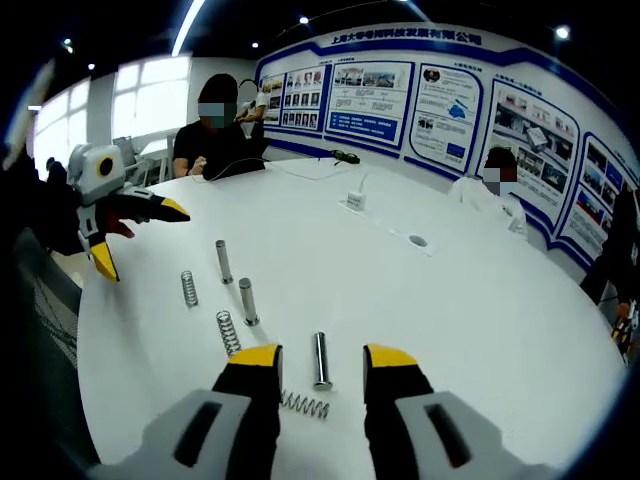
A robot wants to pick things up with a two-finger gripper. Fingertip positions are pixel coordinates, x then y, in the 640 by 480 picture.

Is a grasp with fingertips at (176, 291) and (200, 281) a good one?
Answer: Yes

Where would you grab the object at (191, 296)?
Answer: [[175, 292], [202, 284]]

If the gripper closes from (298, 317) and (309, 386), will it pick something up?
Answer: No

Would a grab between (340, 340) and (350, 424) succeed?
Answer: No

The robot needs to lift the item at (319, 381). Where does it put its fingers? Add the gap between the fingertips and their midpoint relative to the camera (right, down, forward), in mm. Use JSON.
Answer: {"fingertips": [[314, 327], [329, 399]], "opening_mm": 79, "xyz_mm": [-2, 106, 175]}

